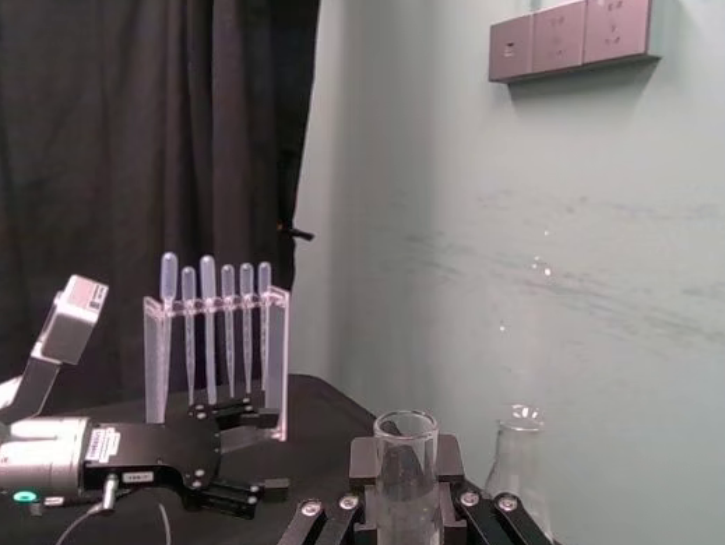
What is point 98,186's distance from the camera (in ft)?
3.79

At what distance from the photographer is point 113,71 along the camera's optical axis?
1.11m

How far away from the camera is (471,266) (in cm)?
98.7

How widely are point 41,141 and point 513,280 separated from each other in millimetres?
959

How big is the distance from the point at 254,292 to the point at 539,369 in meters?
0.47

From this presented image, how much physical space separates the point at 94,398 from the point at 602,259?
43.29 inches

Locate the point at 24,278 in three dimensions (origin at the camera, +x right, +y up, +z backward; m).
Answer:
(-0.705, -0.013, -1.152)

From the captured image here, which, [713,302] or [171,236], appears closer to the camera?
[713,302]

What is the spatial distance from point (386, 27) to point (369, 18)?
0.08m

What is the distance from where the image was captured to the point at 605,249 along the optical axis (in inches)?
29.72

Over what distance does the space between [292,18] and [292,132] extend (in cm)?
23.6

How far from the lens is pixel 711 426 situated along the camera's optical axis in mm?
651

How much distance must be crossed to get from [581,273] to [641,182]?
15.3 centimetres

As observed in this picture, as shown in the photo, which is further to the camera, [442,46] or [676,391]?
[442,46]

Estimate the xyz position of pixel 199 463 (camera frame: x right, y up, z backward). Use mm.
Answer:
(-125, -146, -425)

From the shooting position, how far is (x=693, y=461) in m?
0.67

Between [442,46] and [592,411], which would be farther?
[442,46]

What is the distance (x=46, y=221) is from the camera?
3.743 feet

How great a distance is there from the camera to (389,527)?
5.71 inches

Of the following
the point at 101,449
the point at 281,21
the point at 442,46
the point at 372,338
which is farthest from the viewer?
the point at 372,338

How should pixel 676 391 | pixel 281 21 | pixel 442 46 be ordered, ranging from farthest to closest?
1. pixel 281 21
2. pixel 442 46
3. pixel 676 391

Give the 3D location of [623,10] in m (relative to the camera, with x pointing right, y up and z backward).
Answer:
(0.325, 0.326, -0.666)

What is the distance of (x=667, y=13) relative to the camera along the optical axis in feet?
2.17
